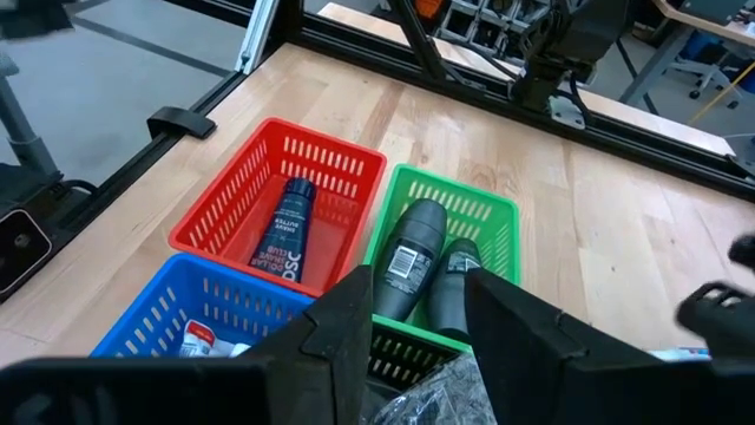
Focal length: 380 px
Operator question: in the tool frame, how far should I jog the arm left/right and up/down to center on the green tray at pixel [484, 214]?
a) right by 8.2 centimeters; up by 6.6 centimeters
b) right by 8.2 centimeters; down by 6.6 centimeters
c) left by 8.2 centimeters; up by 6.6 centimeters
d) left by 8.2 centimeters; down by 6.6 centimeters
b
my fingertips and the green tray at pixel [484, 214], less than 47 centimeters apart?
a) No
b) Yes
b
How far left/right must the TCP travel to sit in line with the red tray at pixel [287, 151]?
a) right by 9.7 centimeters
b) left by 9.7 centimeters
b
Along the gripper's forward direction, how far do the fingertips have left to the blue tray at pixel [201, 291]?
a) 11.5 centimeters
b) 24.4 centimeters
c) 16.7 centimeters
a
